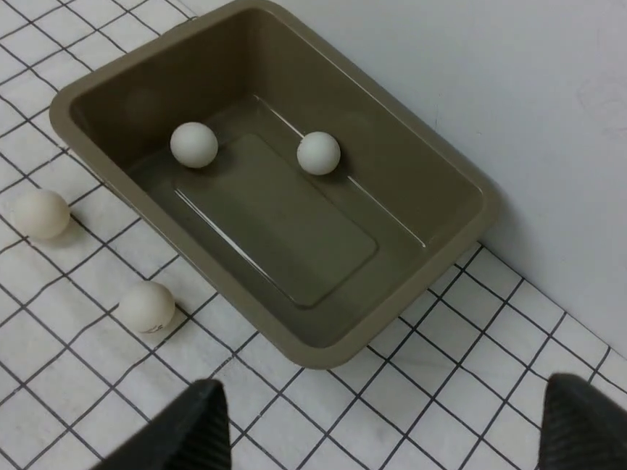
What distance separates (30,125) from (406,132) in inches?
13.06

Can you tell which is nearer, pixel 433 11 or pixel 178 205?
pixel 433 11

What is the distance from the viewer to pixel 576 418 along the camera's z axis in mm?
98

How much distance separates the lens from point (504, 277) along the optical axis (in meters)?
0.59

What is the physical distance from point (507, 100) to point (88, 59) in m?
0.40

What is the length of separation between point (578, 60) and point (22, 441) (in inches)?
18.05

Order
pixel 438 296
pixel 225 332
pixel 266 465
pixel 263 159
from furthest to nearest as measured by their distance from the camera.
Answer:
pixel 263 159 → pixel 438 296 → pixel 225 332 → pixel 266 465

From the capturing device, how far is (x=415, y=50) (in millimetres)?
527

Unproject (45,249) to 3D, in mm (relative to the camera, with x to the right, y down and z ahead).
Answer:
(-214, 12, 548)

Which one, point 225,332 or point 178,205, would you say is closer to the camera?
point 225,332

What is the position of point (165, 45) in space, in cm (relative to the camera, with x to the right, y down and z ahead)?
(-12.1, -15.7, 56.2)

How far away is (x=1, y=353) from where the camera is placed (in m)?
0.50

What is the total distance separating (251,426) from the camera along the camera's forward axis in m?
0.49

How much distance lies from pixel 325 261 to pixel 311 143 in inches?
4.23

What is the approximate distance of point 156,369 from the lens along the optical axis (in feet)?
1.67

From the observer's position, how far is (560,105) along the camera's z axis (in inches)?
18.00

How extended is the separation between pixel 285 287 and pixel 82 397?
17.4 cm

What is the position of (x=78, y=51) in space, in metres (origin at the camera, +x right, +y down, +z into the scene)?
(-0.224, -0.177, 0.661)

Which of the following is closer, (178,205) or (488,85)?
(488,85)

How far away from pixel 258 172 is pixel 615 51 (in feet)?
1.06

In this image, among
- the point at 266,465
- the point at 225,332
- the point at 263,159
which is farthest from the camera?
the point at 263,159

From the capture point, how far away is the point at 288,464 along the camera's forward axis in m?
0.48

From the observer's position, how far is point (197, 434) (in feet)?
0.32
